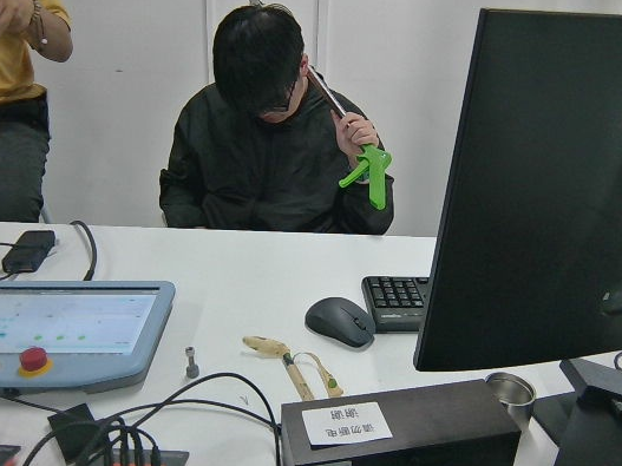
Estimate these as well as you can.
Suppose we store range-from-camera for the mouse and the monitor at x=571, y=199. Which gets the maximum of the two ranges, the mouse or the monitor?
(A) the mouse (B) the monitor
(A) the mouse
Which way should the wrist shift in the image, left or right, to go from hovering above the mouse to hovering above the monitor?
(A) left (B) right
(B) right
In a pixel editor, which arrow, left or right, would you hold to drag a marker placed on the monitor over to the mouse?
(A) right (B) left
(B) left
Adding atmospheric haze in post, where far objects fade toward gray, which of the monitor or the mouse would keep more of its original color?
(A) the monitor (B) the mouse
(A) the monitor
